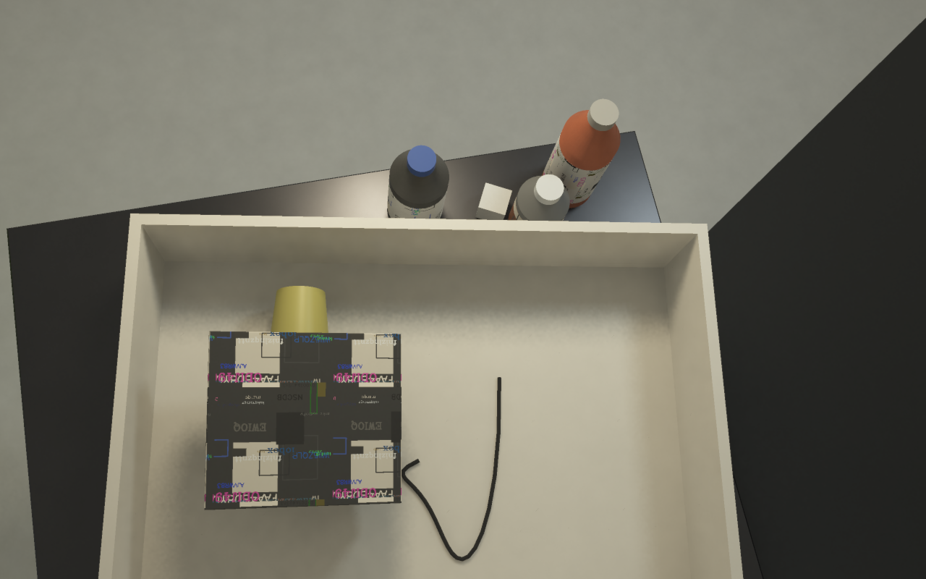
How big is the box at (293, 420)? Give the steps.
Real size ≈ 18.4 cm
Edge pixels: (207, 420), (401, 420)
Apparent size = 401 - 207 = 194 px
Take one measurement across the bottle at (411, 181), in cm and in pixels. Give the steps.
Real size ≈ 6.2 cm
Edge pixels: (389, 180), (448, 184)
Apparent size = √((448 - 389)² + (184 - 180)²) = 59 px
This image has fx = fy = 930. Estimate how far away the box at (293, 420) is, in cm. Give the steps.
Distance = focal length · real size / apparent size = 930 · 18.4 / 194 = 88.2 cm
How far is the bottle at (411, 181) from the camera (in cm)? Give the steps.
Distance = focal length · real size / apparent size = 930 · 6.2 / 59 = 97.7 cm
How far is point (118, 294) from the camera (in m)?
1.032
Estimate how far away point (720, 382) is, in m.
0.949
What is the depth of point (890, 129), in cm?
114.8
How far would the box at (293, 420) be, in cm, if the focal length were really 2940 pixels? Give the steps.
Distance = focal length · real size / apparent size = 2940 · 18.4 / 194 = 278.8 cm
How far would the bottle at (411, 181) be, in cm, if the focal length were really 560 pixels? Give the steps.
Distance = focal length · real size / apparent size = 560 · 6.2 / 59 = 58.8 cm
